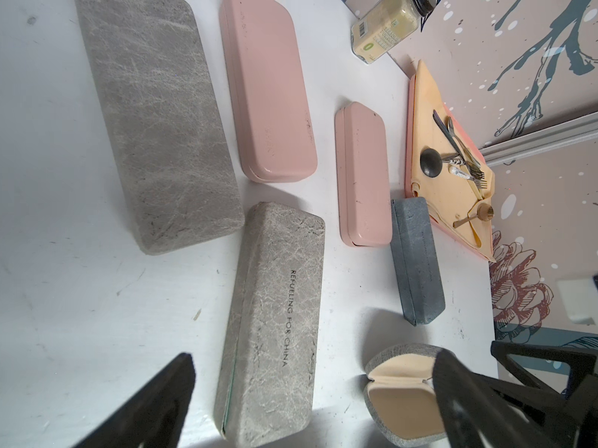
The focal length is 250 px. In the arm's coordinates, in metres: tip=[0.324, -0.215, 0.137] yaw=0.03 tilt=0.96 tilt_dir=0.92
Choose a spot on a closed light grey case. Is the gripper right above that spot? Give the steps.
Closed light grey case: pixel (273, 318)
Spot straight below the gripper: (200, 322)
Offset right in the image: about 0.040 m
Offset up in the image: about 0.003 m
Image right, in the arm's axes = (cos(yaw), sin(yaw)) = (cos(0.03), sin(0.03)) = (1.000, 0.030)
Image up, in the arm's axes = (-sin(yaw), cos(yaw)) = (-0.030, 1.000)
Move = offset right * image right + offset up * image up = 0.040 * (1.000, 0.030) + 0.003 * (-0.030, 1.000) = (0.040, 0.004) m
Goal = tip + move = (0.324, -0.215) + (0.040, 0.004) = (0.364, -0.211) m
Length of the move = sqrt(0.040^2 + 0.004^2) = 0.040 m
Lined up (within 0.02 m)? 0.040 >= 0.02, so no
